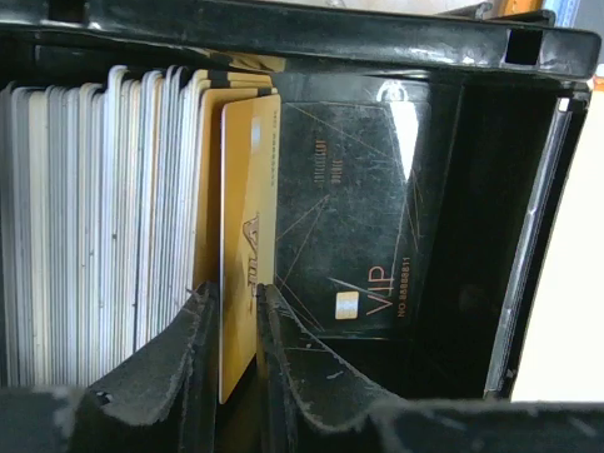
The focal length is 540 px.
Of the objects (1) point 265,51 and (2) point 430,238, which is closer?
(1) point 265,51

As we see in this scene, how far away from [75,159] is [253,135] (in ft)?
0.17

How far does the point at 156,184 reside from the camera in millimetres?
133

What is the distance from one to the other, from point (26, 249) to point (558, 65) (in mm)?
128

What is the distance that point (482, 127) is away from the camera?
0.19m

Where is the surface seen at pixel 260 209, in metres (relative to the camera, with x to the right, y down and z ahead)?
(-0.013, -0.005, 0.168)

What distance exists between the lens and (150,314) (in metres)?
0.14

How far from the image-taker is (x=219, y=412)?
0.15 meters

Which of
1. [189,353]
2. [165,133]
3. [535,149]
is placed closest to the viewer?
[189,353]

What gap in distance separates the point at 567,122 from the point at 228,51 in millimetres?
106

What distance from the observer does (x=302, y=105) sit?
0.18 m

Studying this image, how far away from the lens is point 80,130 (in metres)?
0.12

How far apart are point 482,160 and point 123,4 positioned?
131 millimetres

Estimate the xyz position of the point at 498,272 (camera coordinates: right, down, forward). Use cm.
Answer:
(6.1, 1.4, 17.8)

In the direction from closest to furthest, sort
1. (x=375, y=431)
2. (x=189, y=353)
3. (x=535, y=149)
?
1. (x=375, y=431)
2. (x=189, y=353)
3. (x=535, y=149)

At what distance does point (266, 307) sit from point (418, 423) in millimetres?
94

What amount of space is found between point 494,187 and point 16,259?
0.14 m

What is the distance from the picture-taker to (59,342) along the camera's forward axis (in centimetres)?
13.8

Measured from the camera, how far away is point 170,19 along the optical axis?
0.316 feet

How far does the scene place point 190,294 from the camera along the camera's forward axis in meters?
0.14

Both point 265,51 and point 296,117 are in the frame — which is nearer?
point 265,51

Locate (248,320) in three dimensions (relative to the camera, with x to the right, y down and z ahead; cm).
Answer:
(-1.7, 2.9, 16.5)

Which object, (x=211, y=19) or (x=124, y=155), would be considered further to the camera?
(x=124, y=155)
